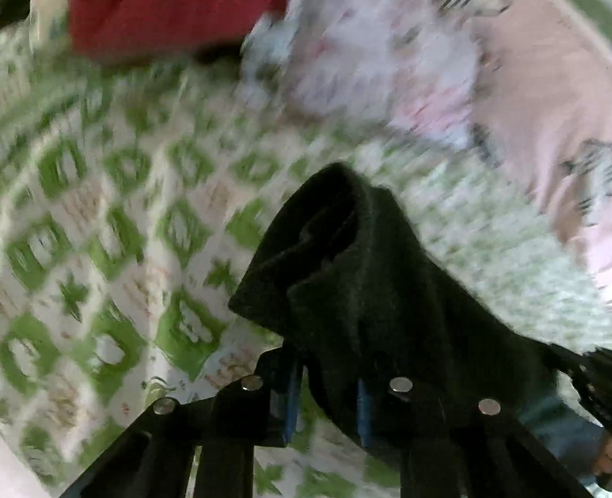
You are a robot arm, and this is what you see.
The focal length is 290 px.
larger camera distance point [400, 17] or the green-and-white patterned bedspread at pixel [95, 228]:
point [400, 17]
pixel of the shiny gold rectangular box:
not in view
